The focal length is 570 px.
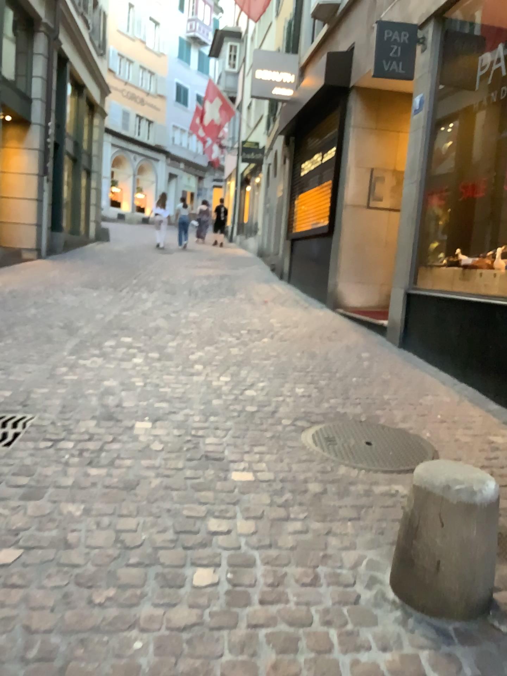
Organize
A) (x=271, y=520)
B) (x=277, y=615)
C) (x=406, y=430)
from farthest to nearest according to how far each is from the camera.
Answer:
(x=406, y=430)
(x=271, y=520)
(x=277, y=615)

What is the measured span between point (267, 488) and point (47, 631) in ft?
3.71

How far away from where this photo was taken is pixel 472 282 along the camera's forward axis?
4.68 metres

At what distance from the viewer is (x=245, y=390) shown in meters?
3.91

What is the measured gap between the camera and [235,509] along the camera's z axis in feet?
7.62

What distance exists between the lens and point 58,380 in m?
3.84

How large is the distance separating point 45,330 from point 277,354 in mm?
2027

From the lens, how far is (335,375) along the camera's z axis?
4500 millimetres

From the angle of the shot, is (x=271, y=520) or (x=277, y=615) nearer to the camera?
(x=277, y=615)

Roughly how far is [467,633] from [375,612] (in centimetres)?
27

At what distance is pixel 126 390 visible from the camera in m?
3.74

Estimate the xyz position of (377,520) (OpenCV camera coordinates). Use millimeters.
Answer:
(510, 773, 2320)

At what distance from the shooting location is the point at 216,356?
4699 millimetres

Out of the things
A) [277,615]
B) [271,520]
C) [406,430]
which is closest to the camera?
[277,615]

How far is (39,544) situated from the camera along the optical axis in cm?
200

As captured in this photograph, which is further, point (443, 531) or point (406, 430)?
point (406, 430)

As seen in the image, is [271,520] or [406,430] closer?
[271,520]

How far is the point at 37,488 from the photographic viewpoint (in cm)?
238

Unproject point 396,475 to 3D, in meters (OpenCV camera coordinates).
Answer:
(0.69, 0.70, 2.74)

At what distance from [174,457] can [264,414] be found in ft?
2.76

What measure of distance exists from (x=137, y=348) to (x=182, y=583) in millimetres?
3044

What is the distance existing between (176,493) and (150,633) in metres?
0.82

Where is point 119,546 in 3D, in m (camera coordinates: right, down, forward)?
(-0.47, 0.77, 2.02)
